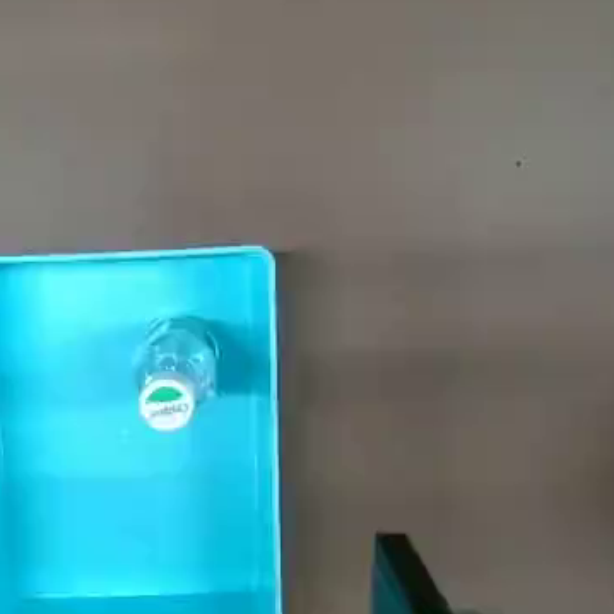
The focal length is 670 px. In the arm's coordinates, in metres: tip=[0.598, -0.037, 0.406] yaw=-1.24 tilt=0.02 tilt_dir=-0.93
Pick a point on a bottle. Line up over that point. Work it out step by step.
Bottle: pixel (177, 360)
Where the gripper would land: (203, 334)
Offset right in the image ≈ -0.017 m
Offset up in the image ≈ -0.006 m
Image right, in the arm's axes = (cos(yaw), sin(yaw)) = (cos(-1.24), sin(-1.24)) = (0.325, -0.946)
Image up, in the arm's axes = (-sin(yaw), cos(yaw)) = (0.946, 0.325)
Move = offset right × image right + offset up × image up = -0.017 × (0.325, -0.946) + (-0.006) × (0.946, 0.325) = (-0.011, 0.014) m
Target = tip + move = (0.598, -0.037) + (-0.011, 0.014) = (0.587, -0.023) m
Length of the move = √((-0.011)² + 0.014²) = 0.018 m
Lined up before the move (within 0.02 m)? 0.018 < 0.02, so yes
